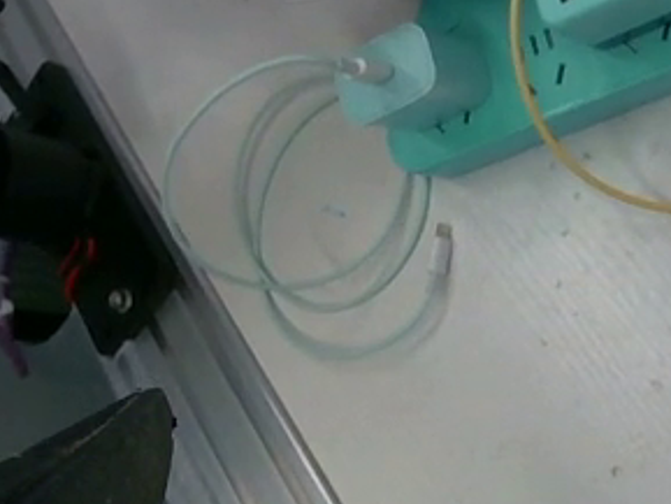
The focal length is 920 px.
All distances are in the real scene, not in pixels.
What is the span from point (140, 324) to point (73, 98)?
161mm

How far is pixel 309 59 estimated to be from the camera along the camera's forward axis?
46.3cm

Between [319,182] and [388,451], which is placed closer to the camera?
[388,451]

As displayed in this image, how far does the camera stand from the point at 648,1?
0.30 metres

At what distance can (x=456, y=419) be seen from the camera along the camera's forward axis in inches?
14.88

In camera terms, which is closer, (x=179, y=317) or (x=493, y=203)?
(x=493, y=203)

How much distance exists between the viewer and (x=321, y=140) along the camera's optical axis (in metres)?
0.45

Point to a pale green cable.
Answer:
(309, 233)

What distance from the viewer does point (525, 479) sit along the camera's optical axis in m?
0.35

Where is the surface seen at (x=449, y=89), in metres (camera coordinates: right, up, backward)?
(0.044, 0.062, -0.351)

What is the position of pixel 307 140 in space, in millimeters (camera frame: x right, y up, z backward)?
(-13, 55, -460)

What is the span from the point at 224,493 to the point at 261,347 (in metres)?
0.07

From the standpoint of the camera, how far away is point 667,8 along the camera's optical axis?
30.5 centimetres

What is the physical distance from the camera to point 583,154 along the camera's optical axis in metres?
0.36

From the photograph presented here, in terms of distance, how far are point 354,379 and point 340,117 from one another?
127 millimetres

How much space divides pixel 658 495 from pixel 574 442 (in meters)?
0.04

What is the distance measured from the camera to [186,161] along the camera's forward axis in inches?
20.51

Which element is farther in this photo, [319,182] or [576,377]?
[319,182]

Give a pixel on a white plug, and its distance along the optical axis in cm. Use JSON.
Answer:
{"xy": [384, 73], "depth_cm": 35.4}
